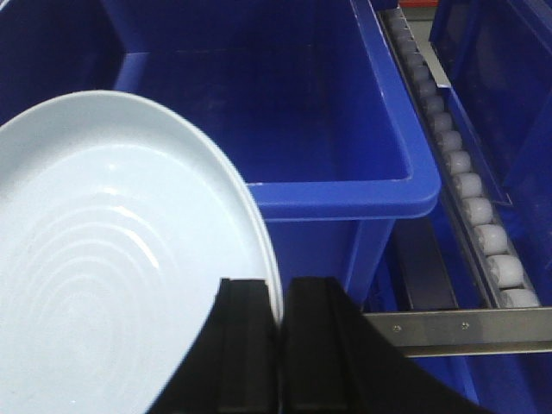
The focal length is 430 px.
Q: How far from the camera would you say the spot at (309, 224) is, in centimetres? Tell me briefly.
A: 25.7 cm, roughly.
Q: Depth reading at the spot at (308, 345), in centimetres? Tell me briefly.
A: Around 8.6 cm.
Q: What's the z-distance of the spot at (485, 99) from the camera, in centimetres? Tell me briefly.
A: 48.6 cm from the camera.
